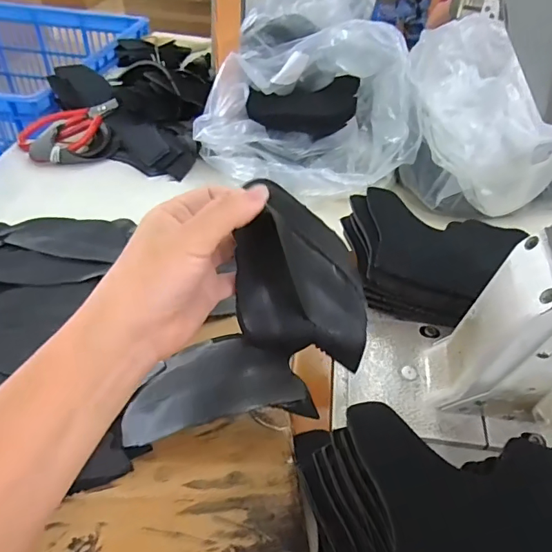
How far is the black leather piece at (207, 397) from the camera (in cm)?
33.6
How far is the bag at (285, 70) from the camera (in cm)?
54.3
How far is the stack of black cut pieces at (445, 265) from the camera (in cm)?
40.7
